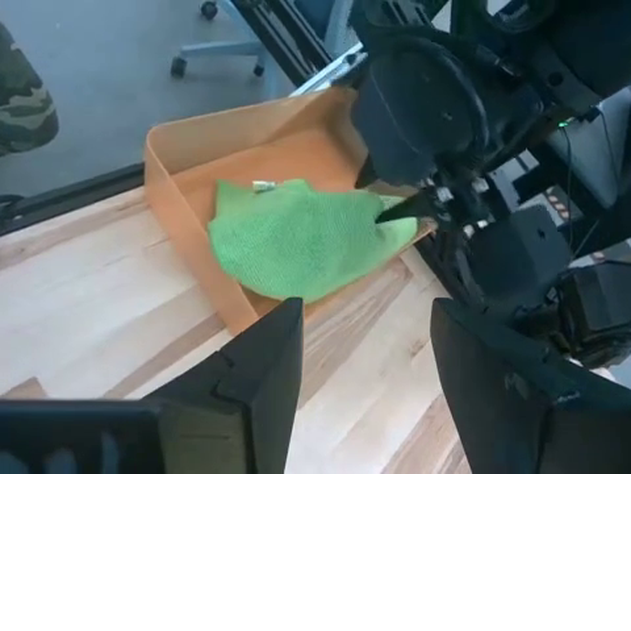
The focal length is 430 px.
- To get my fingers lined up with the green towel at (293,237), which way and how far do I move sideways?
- left: 3.4 centimeters
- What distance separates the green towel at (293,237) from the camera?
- approximately 29.9 centimeters
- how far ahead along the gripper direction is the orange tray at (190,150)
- approximately 28.2 centimeters
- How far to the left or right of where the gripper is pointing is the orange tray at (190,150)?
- left: 13.2 centimeters
